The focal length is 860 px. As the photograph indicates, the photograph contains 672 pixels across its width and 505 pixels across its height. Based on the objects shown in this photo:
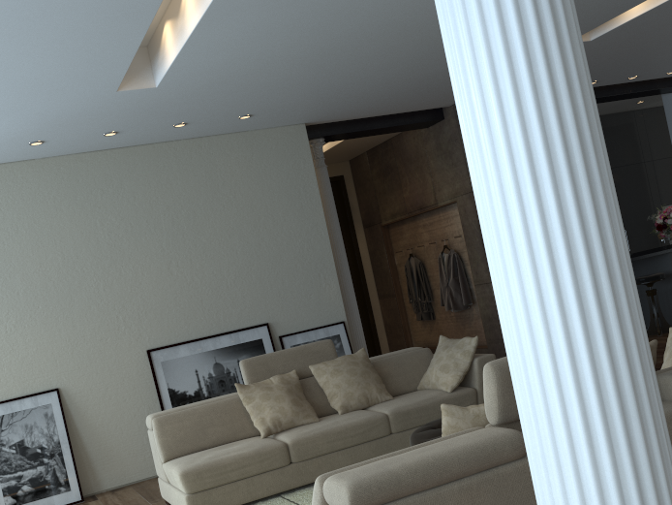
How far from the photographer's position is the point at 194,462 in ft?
18.9

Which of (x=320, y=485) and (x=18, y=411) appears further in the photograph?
(x=18, y=411)

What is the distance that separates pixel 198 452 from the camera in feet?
20.1

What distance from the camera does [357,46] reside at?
621cm

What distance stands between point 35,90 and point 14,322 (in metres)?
2.56

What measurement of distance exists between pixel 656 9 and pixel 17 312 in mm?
5903

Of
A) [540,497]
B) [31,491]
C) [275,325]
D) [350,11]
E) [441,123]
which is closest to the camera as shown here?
[540,497]

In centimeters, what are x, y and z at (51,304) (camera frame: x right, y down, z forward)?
(-249, 46, 751)

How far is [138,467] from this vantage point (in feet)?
25.0

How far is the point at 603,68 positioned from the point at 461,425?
6.66 metres

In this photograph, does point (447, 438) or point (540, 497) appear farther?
point (447, 438)

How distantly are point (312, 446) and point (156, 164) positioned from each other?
335cm

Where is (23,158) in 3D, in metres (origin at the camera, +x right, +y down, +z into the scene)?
(-2.71, -0.81, 7.48)

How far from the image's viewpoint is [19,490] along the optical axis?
7094 mm

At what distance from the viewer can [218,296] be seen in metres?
8.09

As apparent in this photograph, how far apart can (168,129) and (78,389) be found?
2.41m

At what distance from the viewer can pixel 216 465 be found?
568 centimetres

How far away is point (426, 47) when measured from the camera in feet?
21.9

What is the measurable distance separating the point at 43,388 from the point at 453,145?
4973 mm

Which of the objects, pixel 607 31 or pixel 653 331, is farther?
pixel 653 331

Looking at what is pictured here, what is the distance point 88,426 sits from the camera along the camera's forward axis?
750 cm

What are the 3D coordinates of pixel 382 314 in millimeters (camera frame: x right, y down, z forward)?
(653, 862, 11904)

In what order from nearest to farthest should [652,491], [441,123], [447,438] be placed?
1. [652,491]
2. [447,438]
3. [441,123]
